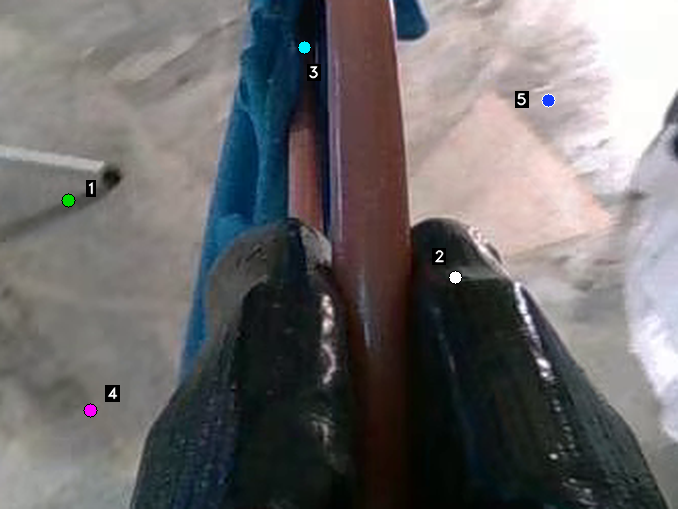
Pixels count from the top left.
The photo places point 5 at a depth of one thousand two hundred fifty-four millimetres.
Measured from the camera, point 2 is seventy-six millimetres away.
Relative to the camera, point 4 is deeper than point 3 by seven hundred forty millimetres.
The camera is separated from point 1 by one thousand sixty-two millimetres.
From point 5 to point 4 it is eight hundred two millimetres.
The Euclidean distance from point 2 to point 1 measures one thousand fifty-four millimetres.
